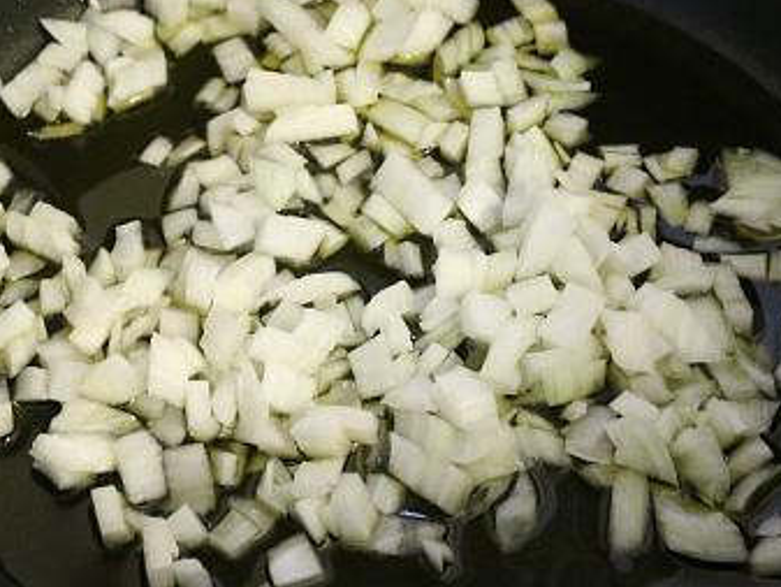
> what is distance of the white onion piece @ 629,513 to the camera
Roughly 35.6 centimetres.
